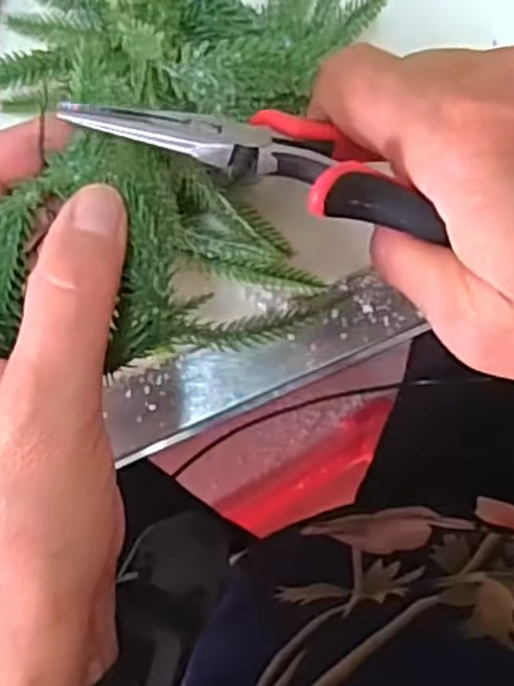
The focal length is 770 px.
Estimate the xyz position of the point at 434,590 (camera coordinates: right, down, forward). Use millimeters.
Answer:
(73, 103, 329)

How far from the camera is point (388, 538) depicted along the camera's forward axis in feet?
1.249

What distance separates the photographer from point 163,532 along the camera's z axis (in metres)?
0.263

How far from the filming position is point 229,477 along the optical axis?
1.082 metres

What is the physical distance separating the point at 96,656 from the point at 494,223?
15.9cm

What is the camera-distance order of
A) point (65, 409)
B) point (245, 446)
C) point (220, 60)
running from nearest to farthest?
point (65, 409)
point (220, 60)
point (245, 446)

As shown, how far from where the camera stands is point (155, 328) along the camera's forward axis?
215 millimetres

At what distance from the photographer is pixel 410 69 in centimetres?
18.5

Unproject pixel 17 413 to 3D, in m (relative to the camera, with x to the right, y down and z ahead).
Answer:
(-0.055, 0.016, 0.174)

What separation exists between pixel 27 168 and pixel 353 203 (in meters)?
0.082

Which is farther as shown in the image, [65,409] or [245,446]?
[245,446]

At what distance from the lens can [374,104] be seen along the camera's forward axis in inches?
7.38

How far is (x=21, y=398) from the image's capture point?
0.571 ft

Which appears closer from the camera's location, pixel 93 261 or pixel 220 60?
pixel 93 261

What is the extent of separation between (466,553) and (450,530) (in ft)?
0.041

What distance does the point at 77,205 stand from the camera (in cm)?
18.7

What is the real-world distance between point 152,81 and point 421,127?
11.0 cm

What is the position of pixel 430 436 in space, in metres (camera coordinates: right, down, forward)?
(0.116, 0.063, 0.535)

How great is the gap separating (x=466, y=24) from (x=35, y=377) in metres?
0.259

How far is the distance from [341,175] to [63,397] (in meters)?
0.083

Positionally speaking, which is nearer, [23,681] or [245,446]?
[23,681]

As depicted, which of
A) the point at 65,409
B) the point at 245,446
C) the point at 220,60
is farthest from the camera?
the point at 245,446

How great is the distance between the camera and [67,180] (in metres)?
0.194
